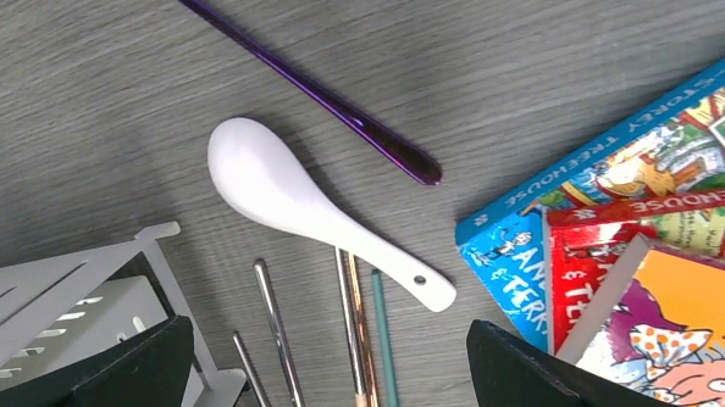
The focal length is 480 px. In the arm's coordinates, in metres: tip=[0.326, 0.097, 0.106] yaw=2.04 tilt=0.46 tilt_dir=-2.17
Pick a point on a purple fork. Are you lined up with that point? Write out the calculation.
Purple fork: pixel (409, 157)
Where the gripper would land: (374, 223)
Offset right in the image: about 0.014 m
Offset up in the image: about 0.033 m
Image right, in the arm's axes = (cos(yaw), sin(yaw)) = (cos(2.04), sin(2.04)) = (-0.452, 0.892)
Image up, in the arm's axes = (-sin(yaw), cos(yaw)) = (-0.892, -0.452)
Move = offset right * image right + offset up * image up = 0.014 * (-0.452, 0.892) + 0.033 * (-0.892, -0.452) = (-0.036, -0.002) m
New position = tip + move = (0.326, 0.097) + (-0.036, -0.002) = (0.290, 0.095) m
Distance to move = sqrt((-0.036)^2 + (-0.002)^2) = 0.036 m
Lined up (within 0.02 m)? 0.036 >= 0.02, so no
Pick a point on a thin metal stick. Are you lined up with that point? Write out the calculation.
Thin metal stick: pixel (254, 380)
Where the gripper would land: (374, 223)
Offset right in the image: about -0.069 m
Offset up in the image: about -0.109 m
Image right, in the arm's axes = (cos(yaw), sin(yaw)) = (cos(2.04), sin(2.04)) = (-0.452, 0.892)
Image up, in the arm's axes = (-sin(yaw), cos(yaw)) = (-0.892, -0.452)
Move = offset right * image right + offset up * image up = -0.069 * (-0.452, 0.892) + (-0.109) * (-0.892, -0.452) = (0.128, -0.012) m
New position = tip + move = (0.326, 0.097) + (0.128, -0.012) = (0.454, 0.085) m
Distance to move = sqrt(0.128^2 + (-0.012)^2) = 0.129 m
Lined up (within 0.02 m)? 0.129 >= 0.02, so no
